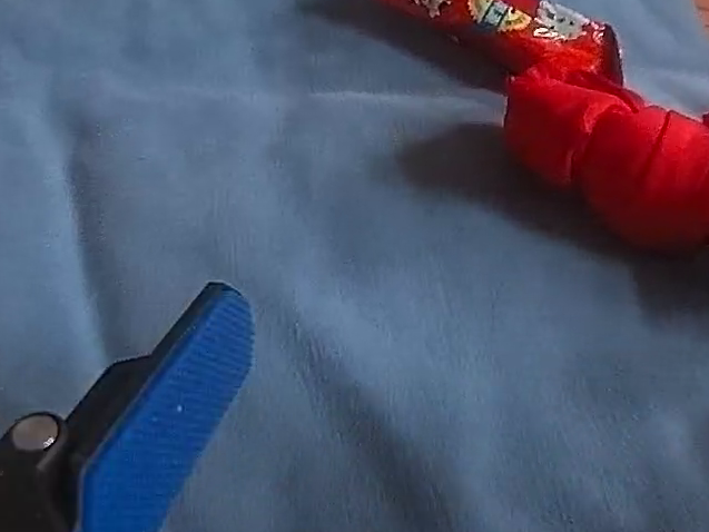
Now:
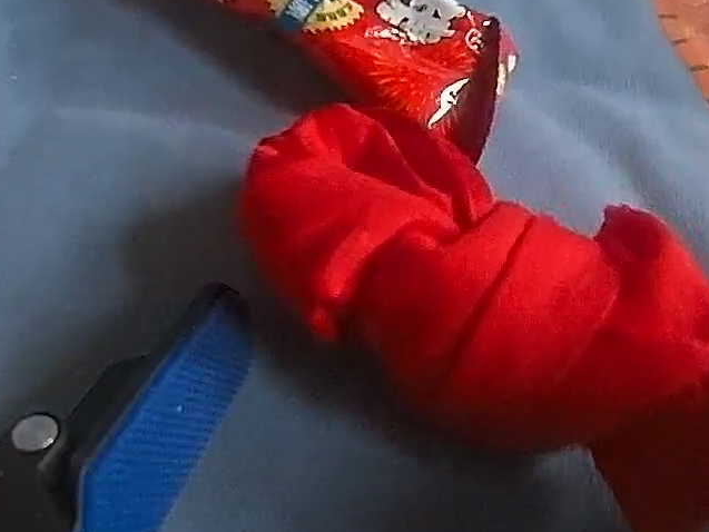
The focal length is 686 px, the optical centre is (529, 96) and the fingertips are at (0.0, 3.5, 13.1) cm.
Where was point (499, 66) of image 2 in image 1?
[616, 52]
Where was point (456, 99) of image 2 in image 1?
[598, 70]
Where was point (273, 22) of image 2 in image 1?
[472, 29]
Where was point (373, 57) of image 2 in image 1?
[543, 45]
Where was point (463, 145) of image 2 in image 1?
[616, 84]
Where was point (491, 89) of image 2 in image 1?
[615, 65]
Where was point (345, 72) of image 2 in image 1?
[527, 56]
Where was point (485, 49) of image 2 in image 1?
[606, 43]
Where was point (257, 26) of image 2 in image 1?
[454, 35]
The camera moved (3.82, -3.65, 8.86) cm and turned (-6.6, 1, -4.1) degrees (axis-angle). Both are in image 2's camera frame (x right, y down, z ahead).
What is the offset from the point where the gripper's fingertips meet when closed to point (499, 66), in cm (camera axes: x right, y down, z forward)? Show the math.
In image 1: (616, 52)
Lens distortion: small
Corrected for the turn = (616, 52) rotated by (6.6, -1, 4.1) degrees = (611, -22)
Shift in x = 611 - 499 = 112 px
Pixels from centre = 611 - 529 = 82 px
Depth = (focal length * move right - pixels from centre * move ahead) / shift = (686 * 3.82 - 82 * 8.86) / 112 = (2620.52 - 726.52) / 112 = 1894 / 112 = 16.9 cm
Right of the camera = (x - centre x) * depth / focal length = (499 - 529) * 16.9 / 686 = -0.7 cm
Down from the camera = (y - centre y) * depth / focal length = (66 - 96) * 16.9 / 686 = -0.7 cm
From the fingertips = (right, down, depth) - fingertips = (-0.7, -0.7, 16.9) - (0.0, 3.5, 13.1) = (-0.7, -4.2, 3.8) cm
Between the fingers? no
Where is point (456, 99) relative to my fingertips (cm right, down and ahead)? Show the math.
In image 1: (598, 70)
Lens distortion: small
Corrected for the turn = (598, 70) rotated by (6.6, -1, 4.1) degrees = (591, -5)
Shift in x = 591 - 456 = 135 px
Pixels from centre = 591 - 529 = 62 px
Depth = (focal length * move right - pixels from centre * move ahead) / shift = (686 * 3.82 - 62 * 8.86) / 135 = (2620.52 - 549.32) / 135 = 2071.2 / 135 = 15.3 cm
Right of the camera = (x - centre x) * depth / focal length = (456 - 529) * 15.3 / 686 = -1.6 cm
Down from the camera = (y - centre y) * depth / focal length = (99 - 96) * 15.3 / 686 = 0.1 cm
From the fingertips = (right, down, depth) - fingertips = (-1.6, 0.1, 15.3) - (0.0, 3.5, 13.1) = (-1.6, -3.4, 2.2) cm
Between the fingers? no
